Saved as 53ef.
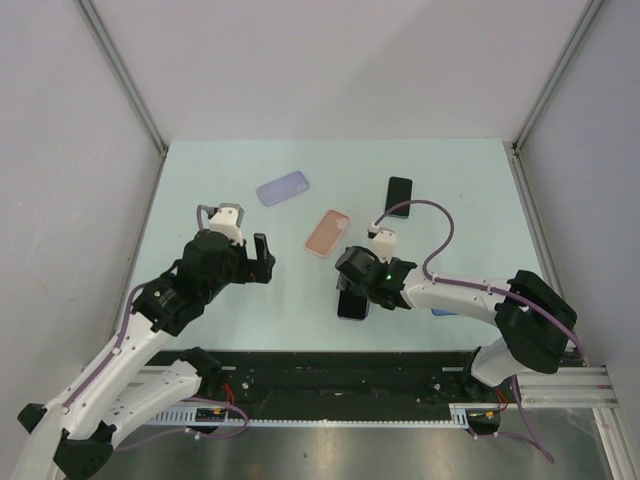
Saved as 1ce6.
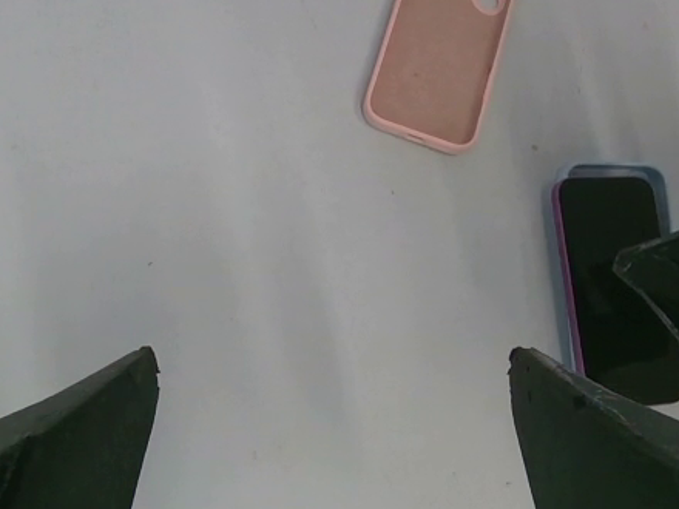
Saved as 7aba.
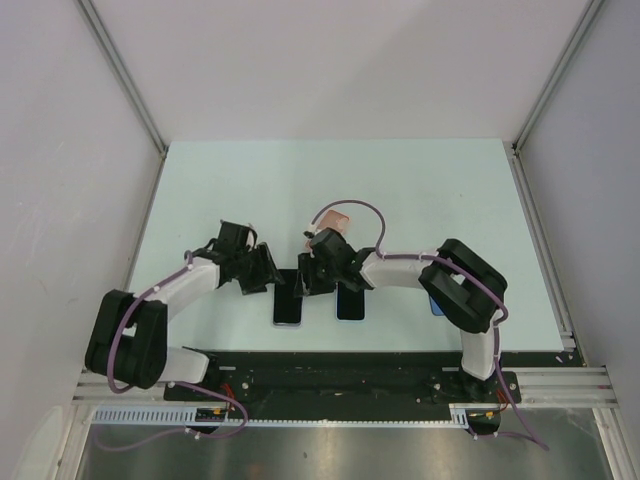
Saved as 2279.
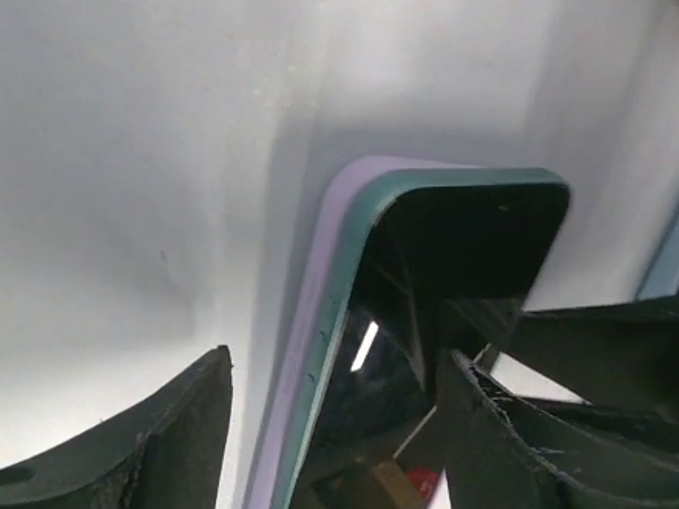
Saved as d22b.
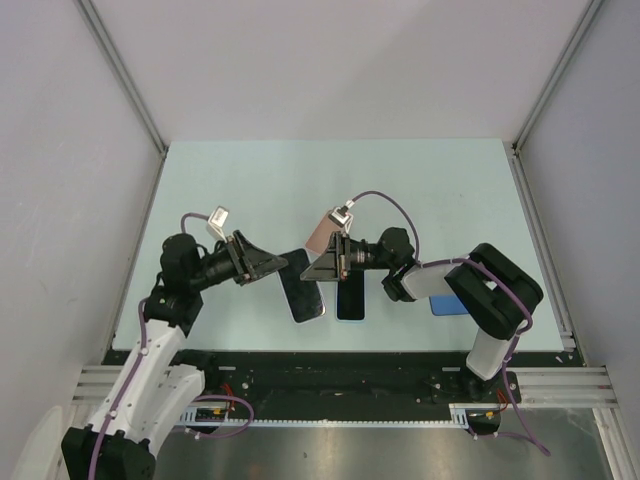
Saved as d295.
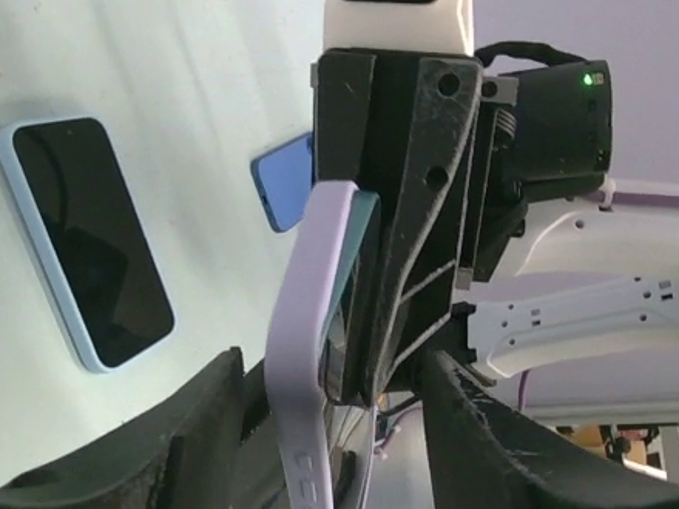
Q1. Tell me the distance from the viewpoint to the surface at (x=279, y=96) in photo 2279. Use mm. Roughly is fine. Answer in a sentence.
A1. That's 138 mm.

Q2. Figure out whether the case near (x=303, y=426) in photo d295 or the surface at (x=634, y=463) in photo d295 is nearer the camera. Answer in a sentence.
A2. The case near (x=303, y=426) in photo d295 is closer.

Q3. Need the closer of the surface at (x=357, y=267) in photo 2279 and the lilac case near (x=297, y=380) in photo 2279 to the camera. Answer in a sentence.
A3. The nearer one is the surface at (x=357, y=267) in photo 2279.

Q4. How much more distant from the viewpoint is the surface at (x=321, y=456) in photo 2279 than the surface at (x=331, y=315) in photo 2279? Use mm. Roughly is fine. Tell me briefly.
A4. 25 mm, approximately.

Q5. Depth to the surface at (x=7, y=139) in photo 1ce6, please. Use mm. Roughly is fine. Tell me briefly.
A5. About 344 mm from the camera.

